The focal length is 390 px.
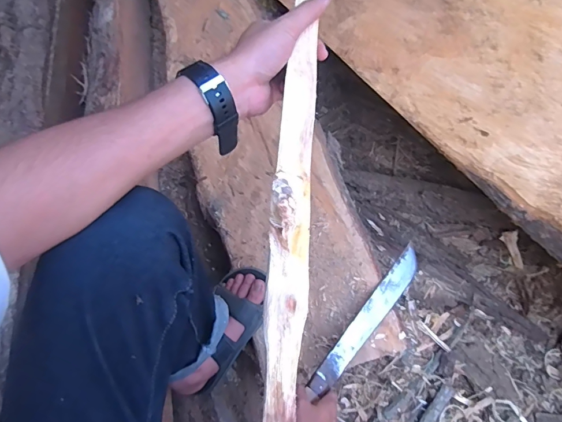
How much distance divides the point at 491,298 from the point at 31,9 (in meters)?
1.18

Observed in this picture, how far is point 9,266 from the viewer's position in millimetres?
276

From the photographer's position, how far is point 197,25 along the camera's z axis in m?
0.90

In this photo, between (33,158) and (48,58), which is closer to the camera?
(33,158)

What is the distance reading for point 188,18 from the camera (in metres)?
0.91

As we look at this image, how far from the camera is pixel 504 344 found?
2.668 ft

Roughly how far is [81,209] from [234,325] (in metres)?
0.43

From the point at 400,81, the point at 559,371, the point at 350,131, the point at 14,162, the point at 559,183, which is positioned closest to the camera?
the point at 14,162

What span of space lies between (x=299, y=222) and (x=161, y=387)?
23.5cm

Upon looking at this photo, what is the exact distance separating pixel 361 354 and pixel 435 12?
0.59 meters

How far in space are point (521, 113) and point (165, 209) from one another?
577mm

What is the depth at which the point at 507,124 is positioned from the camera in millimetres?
644

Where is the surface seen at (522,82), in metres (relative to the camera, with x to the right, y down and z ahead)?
(0.373, -0.196, 0.627)

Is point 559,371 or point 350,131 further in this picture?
point 350,131

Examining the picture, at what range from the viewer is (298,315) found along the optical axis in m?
0.37

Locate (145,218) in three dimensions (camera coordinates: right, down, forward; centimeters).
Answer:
(-11.4, 0.7, 32.6)

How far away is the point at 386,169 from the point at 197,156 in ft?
1.54

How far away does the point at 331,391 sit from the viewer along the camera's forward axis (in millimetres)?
556

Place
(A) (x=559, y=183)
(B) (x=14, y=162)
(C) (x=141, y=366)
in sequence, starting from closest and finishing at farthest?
(B) (x=14, y=162) < (C) (x=141, y=366) < (A) (x=559, y=183)

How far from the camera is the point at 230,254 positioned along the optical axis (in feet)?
2.48

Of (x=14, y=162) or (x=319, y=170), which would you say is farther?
(x=319, y=170)

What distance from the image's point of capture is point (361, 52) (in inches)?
29.32

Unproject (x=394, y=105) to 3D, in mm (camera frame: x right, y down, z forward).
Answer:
(204, -188, 726)
